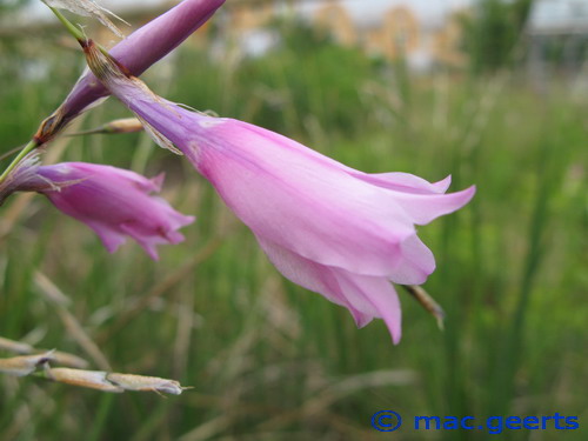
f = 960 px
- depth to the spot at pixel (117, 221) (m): 0.128
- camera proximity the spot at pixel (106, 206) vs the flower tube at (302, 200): flower tube at (302, 200)
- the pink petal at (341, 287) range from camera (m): 0.104
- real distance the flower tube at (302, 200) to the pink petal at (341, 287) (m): 0.011
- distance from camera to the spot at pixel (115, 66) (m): 0.104
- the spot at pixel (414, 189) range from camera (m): 0.108
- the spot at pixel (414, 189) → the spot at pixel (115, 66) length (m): 0.036
